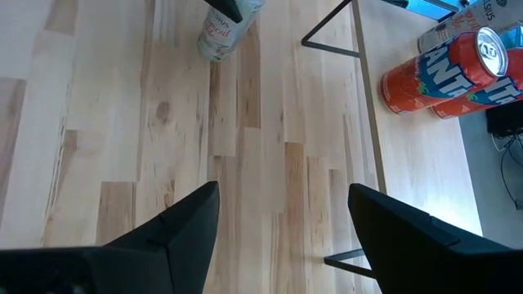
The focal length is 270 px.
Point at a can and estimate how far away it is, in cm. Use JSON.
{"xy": [462, 66], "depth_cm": 26.7}
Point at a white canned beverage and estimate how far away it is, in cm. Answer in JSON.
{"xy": [496, 15], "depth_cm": 33.4}
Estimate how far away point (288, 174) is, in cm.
45.0
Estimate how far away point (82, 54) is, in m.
0.347
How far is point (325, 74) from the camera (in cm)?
53.0
